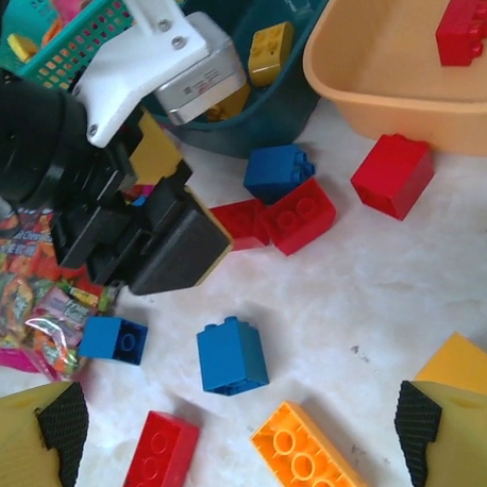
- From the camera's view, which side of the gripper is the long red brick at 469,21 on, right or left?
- Right.
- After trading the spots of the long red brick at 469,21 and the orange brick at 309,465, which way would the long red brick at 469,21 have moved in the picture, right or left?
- Left.
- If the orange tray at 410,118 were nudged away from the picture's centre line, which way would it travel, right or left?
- Right.
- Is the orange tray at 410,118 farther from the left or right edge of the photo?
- Left.
